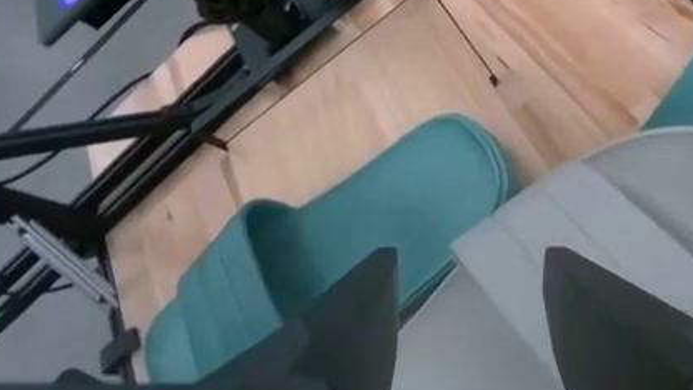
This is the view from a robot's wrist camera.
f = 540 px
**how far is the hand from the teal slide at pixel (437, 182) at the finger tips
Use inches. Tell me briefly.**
Something like 7.3in.

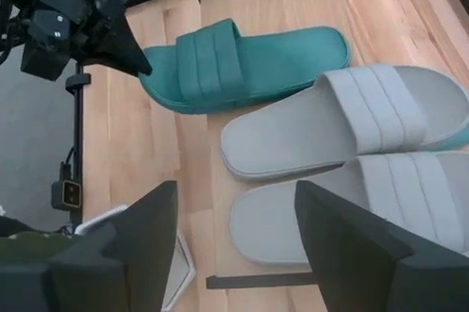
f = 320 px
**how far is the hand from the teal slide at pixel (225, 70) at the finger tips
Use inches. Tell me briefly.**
Something like 10.7in.

